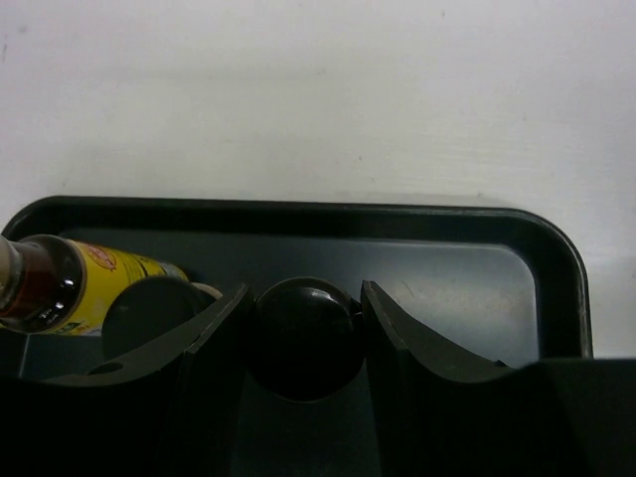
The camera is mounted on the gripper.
hey which is further back, the spot at pixel (x=552, y=357) or the spot at pixel (x=116, y=346)
Answer in a sentence. Answer: Out of the spot at pixel (x=552, y=357) and the spot at pixel (x=116, y=346), the one further from the camera is the spot at pixel (x=552, y=357).
the spot at pixel (x=205, y=114) further from lens than the spot at pixel (x=576, y=241) Answer: Yes
From this vantage point, how far off is the spot at pixel (x=556, y=328)? Roughly is fine. Tell me briefly. Answer: The spot at pixel (x=556, y=328) sits 0.21 metres from the camera.
